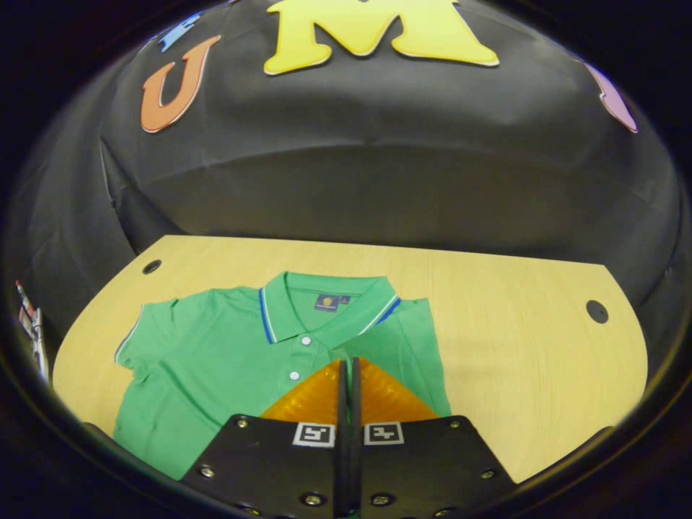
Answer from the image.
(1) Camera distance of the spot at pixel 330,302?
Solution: 28.1 cm.
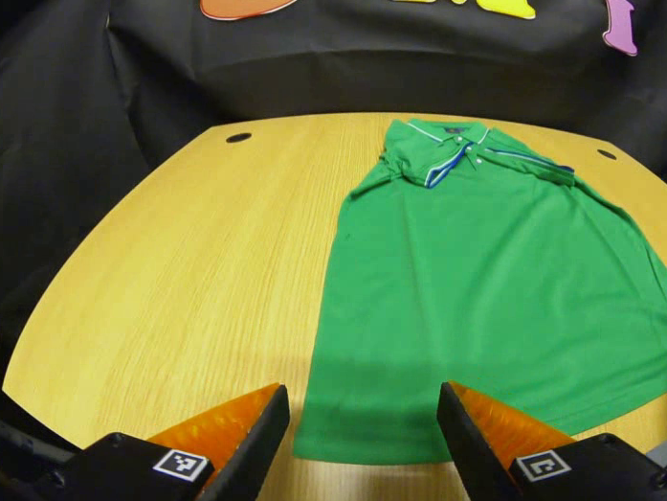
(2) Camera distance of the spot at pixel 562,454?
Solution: 5.2 cm.
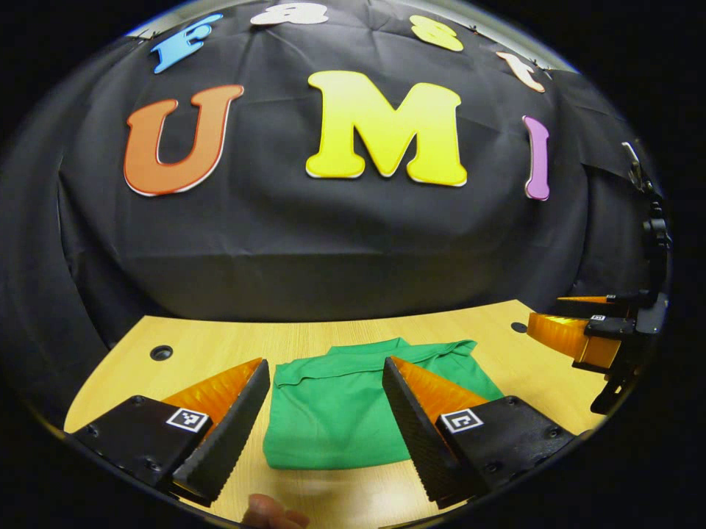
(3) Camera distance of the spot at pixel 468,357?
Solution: 36.4 cm.
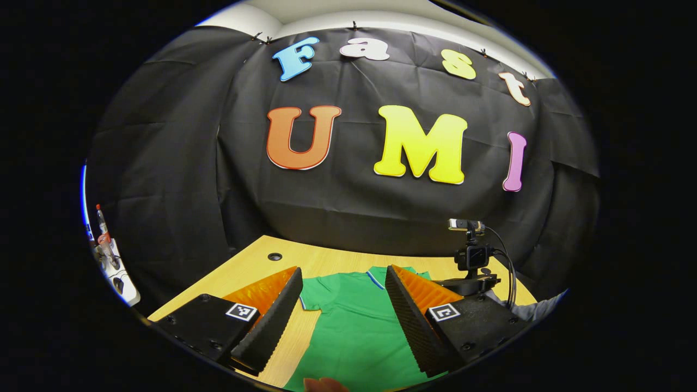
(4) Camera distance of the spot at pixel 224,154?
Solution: 58.8 cm.
